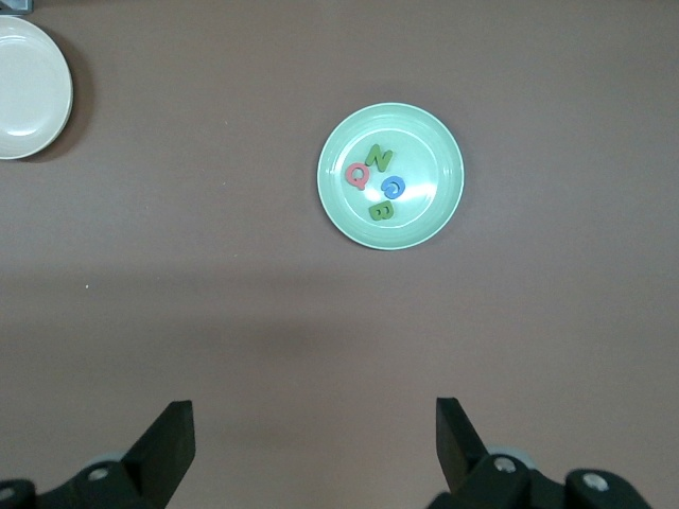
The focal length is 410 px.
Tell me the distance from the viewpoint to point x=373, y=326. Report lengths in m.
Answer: ~0.593 m
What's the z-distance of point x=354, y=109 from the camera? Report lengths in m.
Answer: ~0.578 m
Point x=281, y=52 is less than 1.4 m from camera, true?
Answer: Yes
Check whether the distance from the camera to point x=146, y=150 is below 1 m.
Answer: Yes
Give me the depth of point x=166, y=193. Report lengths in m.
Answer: ~0.601 m
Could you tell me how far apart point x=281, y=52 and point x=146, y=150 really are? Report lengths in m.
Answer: ~0.242 m
